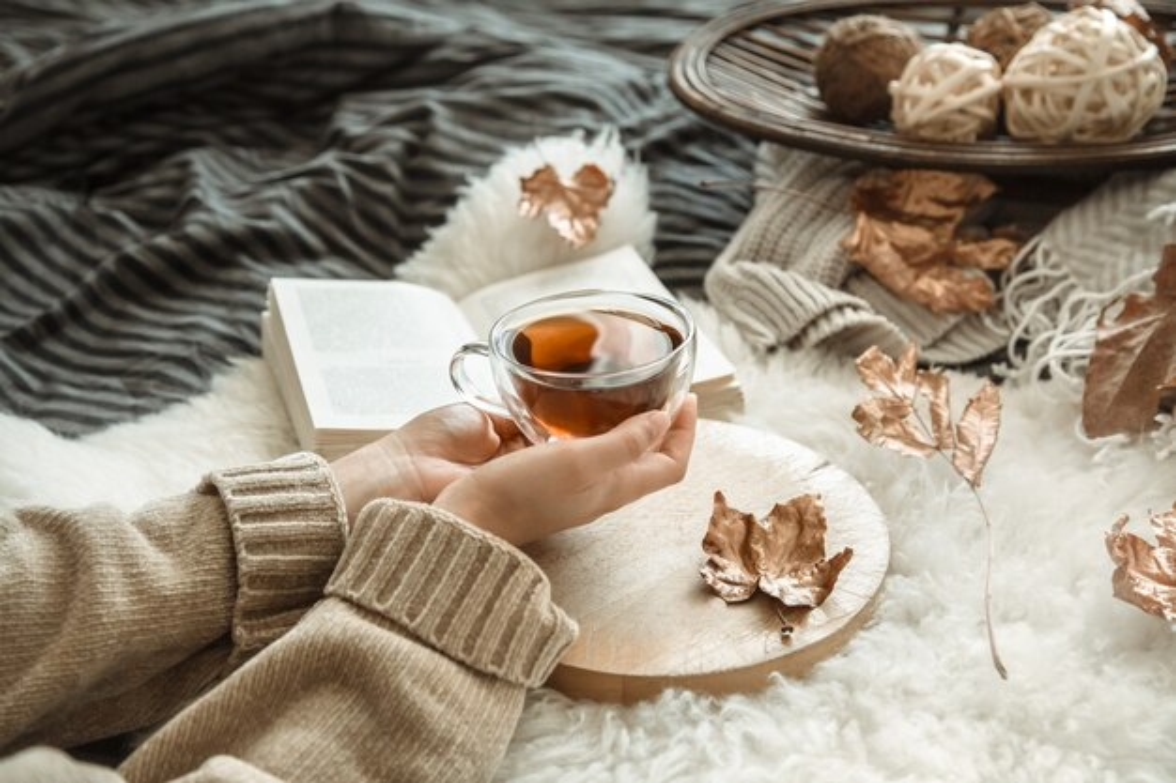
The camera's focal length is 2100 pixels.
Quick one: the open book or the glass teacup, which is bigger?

The open book is the larger one.

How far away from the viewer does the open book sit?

1272 mm from the camera.

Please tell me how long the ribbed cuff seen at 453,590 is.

Somewhere around 115 mm.

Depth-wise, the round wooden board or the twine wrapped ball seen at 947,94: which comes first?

The round wooden board, I think.

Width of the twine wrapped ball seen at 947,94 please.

roughly 72 mm

